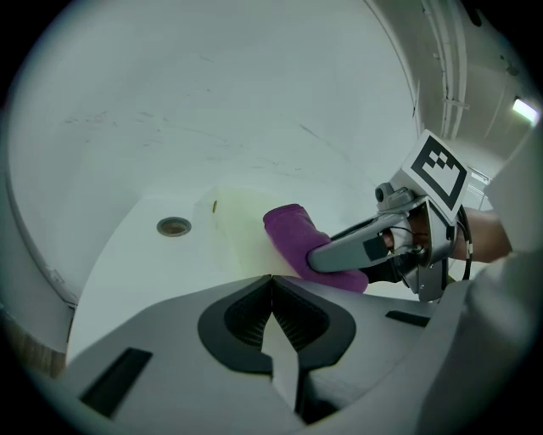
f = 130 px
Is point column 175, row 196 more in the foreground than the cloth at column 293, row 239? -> No.
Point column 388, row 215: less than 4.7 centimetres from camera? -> No.
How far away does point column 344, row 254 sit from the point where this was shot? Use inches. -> Maybe 4.3 inches.
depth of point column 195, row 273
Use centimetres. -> Point column 195, row 273 sits about 16.2 centimetres away.
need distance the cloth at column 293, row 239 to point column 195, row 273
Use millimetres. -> Around 150 millimetres.
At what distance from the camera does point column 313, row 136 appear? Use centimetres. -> Roughly 38.9 centimetres from the viewpoint.
